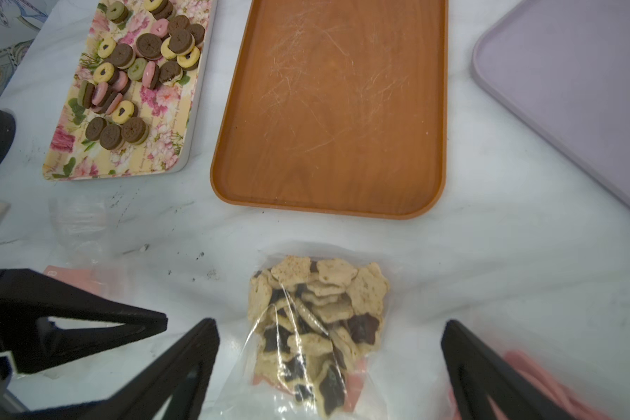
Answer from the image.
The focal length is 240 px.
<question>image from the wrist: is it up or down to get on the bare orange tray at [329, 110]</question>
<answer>Direction: up.</answer>
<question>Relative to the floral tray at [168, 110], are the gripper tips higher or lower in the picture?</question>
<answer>In the picture, the gripper tips appear lower than the floral tray at [168, 110].</answer>
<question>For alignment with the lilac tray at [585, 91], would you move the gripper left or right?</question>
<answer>Right, I think.</answer>
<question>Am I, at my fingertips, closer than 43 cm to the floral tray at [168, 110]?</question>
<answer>Yes</answer>
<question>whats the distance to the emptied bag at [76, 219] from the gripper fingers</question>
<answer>That's about 36.2 cm.</answer>
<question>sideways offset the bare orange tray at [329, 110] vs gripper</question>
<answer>0.3 cm to the left, roughly.</answer>
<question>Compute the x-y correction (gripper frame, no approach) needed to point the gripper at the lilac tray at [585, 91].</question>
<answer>The sideways and vertical offset from the gripper's axis to the lilac tray at [585, 91] is 20.4 cm to the right and 7.7 cm up.</answer>
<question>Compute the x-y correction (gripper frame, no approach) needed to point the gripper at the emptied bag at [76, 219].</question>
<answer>The sideways and vertical offset from the gripper's axis to the emptied bag at [76, 219] is 30.8 cm to the left and 5.7 cm down.</answer>
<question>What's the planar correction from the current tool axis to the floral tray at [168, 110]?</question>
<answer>Go 20.3 cm to the left and 5.2 cm up.</answer>
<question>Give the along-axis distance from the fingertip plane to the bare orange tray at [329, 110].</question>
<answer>19.1 cm or so.</answer>
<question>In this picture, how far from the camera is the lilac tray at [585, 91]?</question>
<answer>Its depth is about 18.9 cm.</answer>
